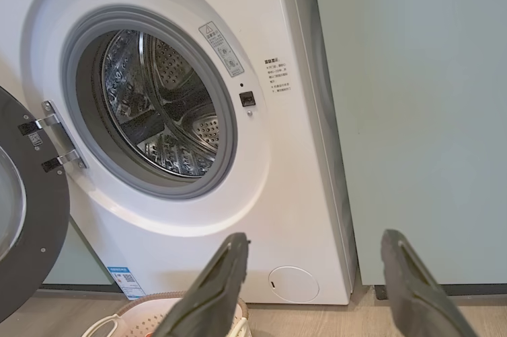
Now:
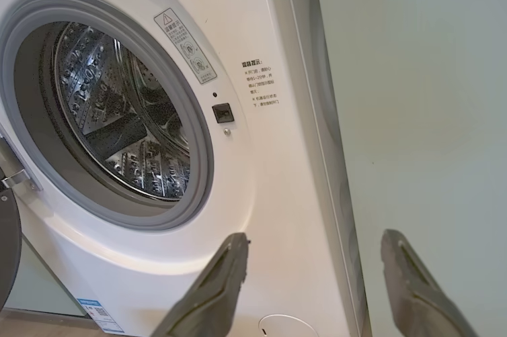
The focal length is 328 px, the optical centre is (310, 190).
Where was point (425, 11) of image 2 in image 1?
[391, 24]
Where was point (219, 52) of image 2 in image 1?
[248, 53]
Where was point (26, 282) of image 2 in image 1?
[60, 255]
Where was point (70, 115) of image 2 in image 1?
[110, 106]
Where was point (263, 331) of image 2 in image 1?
[272, 284]
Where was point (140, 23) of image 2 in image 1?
[187, 31]
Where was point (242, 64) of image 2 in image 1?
[264, 61]
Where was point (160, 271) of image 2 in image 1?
[186, 234]
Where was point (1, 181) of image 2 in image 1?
[57, 158]
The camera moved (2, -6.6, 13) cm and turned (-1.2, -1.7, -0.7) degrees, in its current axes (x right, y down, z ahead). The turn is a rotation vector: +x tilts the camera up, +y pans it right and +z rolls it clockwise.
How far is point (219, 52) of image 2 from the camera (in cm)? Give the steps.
Match in image 1: (248, 53)
Lens distortion: small
Without the rotation = (248, 53) rotated by (1.2, 1.7, 0.7) degrees = (259, 45)
Disparity in x = 259 - 219 = 40 px
Pixels from centre = 259 - 310 = -51 px
Depth = (focal length · move right - pixels from centre · move ahead) / disparity = (328 · 2 - (-51) · 13) / 40 = (656 - (-663)) / 40 = 1319 / 40 = 33.0 cm
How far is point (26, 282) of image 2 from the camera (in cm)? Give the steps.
Match in image 1: (60, 255)
Lens distortion: too large to triangulate
Depth by eye ≈ 71.5 cm
